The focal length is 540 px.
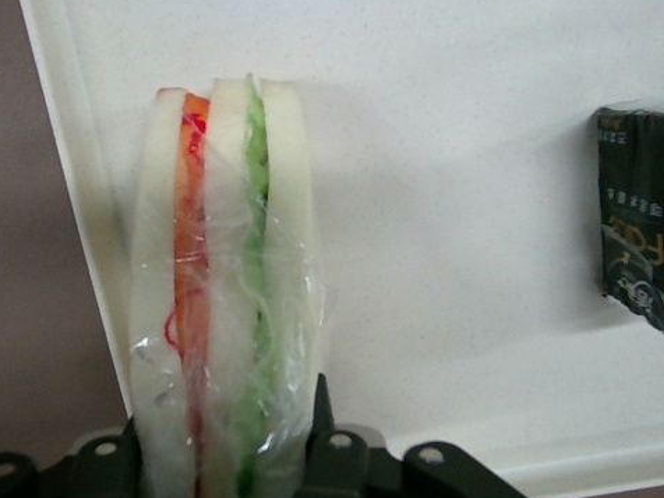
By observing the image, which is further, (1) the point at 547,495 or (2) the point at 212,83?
(1) the point at 547,495

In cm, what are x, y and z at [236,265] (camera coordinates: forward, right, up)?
(12.6, -2.2, -0.4)

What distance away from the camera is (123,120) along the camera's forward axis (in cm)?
19.2

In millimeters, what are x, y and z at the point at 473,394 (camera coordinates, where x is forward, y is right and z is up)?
(226, 58, -59)

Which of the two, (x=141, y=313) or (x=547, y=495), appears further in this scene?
(x=547, y=495)

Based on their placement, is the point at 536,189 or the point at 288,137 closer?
the point at 288,137

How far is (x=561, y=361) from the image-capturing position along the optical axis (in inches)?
8.83

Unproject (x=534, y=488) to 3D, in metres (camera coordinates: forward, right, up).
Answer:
(0.234, 0.085, -0.100)

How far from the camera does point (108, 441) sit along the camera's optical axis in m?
0.115

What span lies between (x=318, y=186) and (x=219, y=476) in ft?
0.372

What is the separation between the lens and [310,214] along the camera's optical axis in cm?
13.7

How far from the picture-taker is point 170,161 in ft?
0.439

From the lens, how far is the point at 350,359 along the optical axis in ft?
0.718

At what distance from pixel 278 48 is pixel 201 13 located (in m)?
0.029

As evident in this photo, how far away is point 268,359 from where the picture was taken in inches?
4.79

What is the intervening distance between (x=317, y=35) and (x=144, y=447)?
14.3 cm

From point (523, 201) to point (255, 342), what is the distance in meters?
0.130

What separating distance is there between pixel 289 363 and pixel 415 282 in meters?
0.100

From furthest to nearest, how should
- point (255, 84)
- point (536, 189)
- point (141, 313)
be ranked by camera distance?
point (536, 189)
point (255, 84)
point (141, 313)

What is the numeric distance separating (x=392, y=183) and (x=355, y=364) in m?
0.074

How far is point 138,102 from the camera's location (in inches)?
7.51

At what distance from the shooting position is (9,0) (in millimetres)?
181

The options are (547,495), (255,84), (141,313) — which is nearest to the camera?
(141,313)
